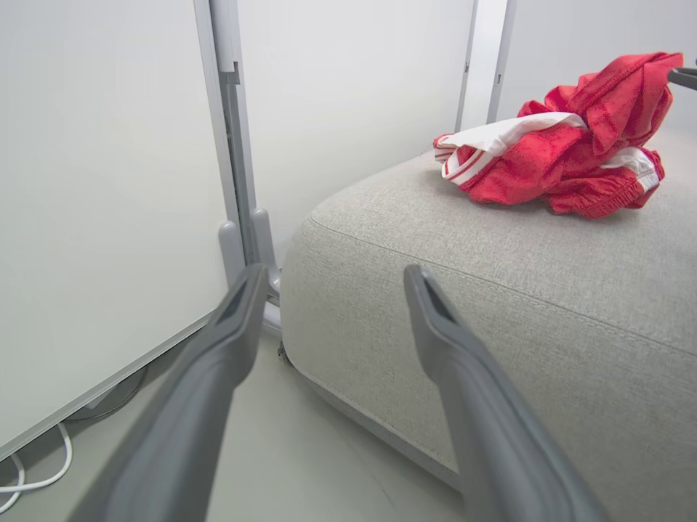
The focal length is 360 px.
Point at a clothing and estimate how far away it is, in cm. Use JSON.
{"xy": [562, 154], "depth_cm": 34.3}
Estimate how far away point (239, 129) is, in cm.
62.1
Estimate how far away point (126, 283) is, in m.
0.525
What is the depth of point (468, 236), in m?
0.352
